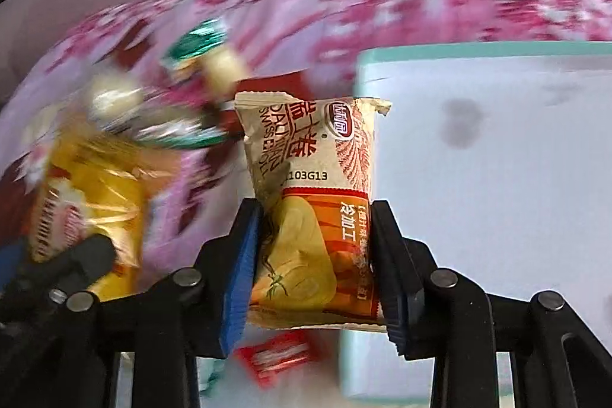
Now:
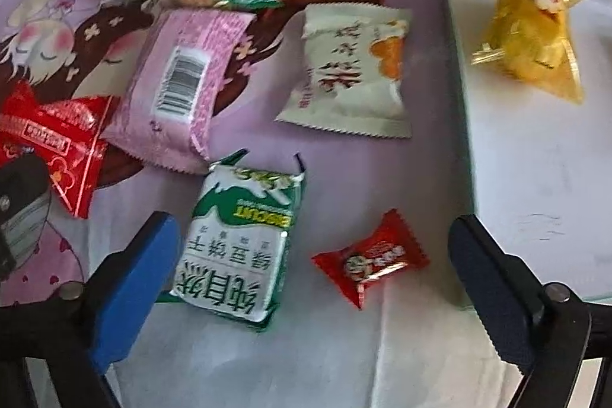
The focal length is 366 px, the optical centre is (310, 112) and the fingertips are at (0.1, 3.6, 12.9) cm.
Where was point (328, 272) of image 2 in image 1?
[245, 361]
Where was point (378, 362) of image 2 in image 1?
out of view
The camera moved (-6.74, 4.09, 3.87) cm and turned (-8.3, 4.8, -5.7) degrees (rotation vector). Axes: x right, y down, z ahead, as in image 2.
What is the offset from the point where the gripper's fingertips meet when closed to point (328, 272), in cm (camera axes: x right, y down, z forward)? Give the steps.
In image 1: (245, 361)
Lens distortion: too large to triangulate
Estimated depth ≈ 13.2 cm
Right of the camera ≈ 0.7 cm
Down from the camera ≈ 6.2 cm
From the fingertips = (right, down, depth) - fingertips = (0.7, 6.2, 13.2) - (0.1, 3.6, 12.9) = (0.6, 2.6, 0.3) cm
Between the fingers? no
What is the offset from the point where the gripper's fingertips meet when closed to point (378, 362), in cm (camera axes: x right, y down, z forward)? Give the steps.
In image 1: out of view, so can't triangulate
Estimated depth ≈ 12.1 cm
Right of the camera ≈ 2.7 cm
Down from the camera ≈ 10.1 cm
From the fingertips = (right, down, depth) - fingertips = (2.7, 10.1, 12.1) - (0.1, 3.6, 12.9) = (2.6, 6.5, -0.8) cm
Between the fingers? no
